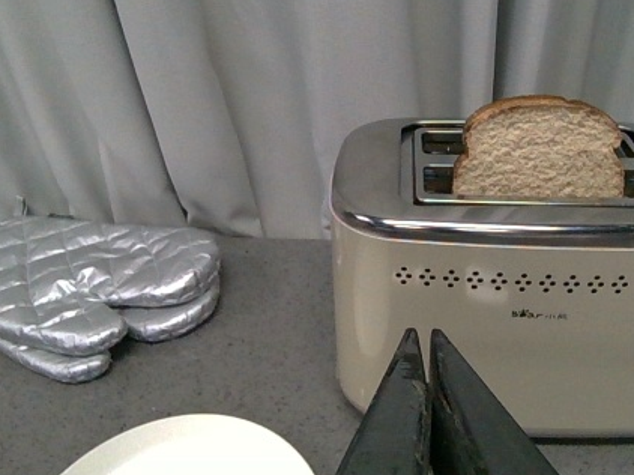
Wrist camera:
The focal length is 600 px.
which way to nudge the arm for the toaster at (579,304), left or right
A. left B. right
B. right
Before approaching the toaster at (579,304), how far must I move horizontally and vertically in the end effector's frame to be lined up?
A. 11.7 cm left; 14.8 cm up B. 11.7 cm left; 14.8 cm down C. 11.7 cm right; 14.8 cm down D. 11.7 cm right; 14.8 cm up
C. 11.7 cm right; 14.8 cm down
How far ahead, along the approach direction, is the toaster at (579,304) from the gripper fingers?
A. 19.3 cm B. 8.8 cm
A. 19.3 cm
